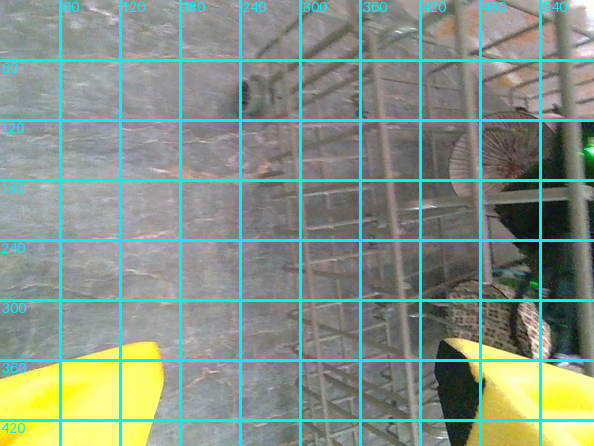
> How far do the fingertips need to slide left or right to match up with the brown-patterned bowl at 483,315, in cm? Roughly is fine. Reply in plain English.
20 centimetres to the right to line up with the brown-patterned bowl at 483,315.
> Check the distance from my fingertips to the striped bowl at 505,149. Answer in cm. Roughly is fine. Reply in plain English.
Estimated at 42 centimetres.
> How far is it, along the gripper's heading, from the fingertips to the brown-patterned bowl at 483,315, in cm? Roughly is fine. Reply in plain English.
Roughly 24 centimetres.
